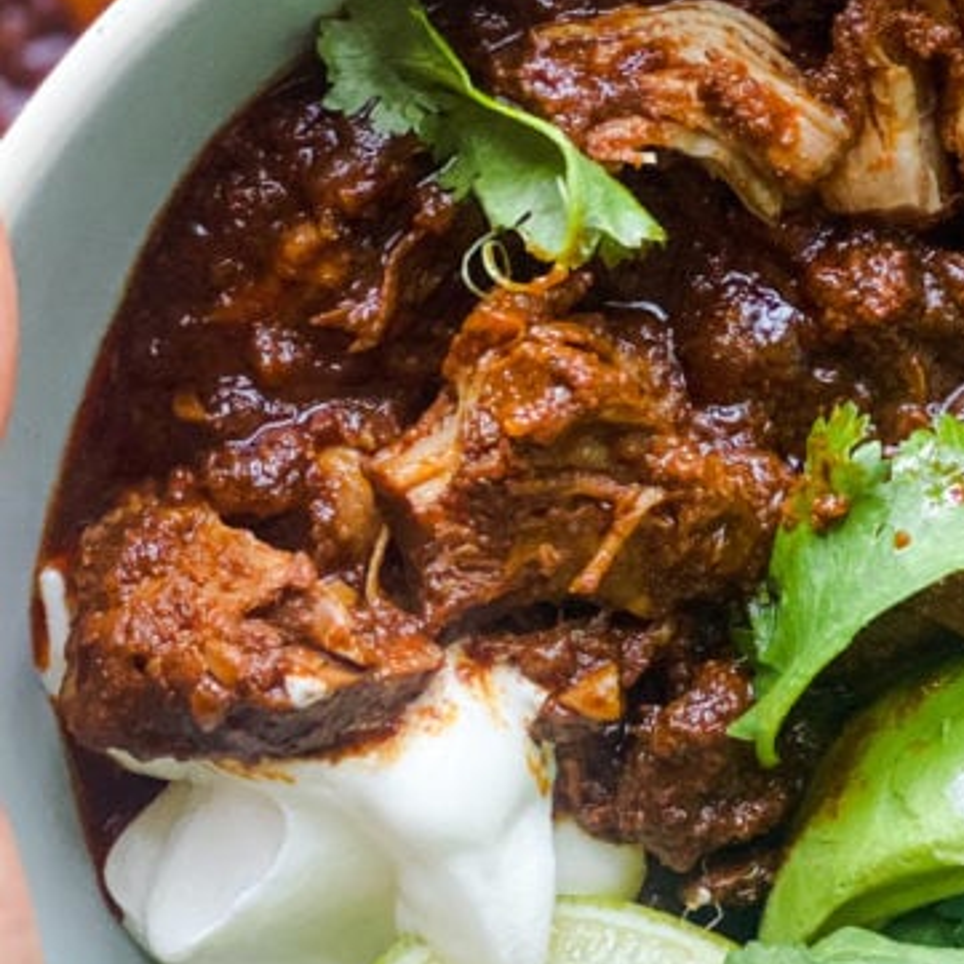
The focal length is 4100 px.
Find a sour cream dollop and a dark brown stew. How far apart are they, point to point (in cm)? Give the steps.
Sour cream dollop: at (364, 855), depth ~ 35.3 cm
Dark brown stew: at (690, 409), depth ~ 35.6 cm
Difference in the image plane ~ 4.8 cm
Depth difference = 35.6 - 35.3 = 0.3 cm
Straight-line distance = sqrt(difference in the image plane**2 + depth difference**2) = sqrt(4.8**2 + 0.3**2) = 4.8 cm
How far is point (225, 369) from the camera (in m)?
0.355
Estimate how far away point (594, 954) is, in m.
0.359
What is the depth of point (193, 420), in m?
0.354
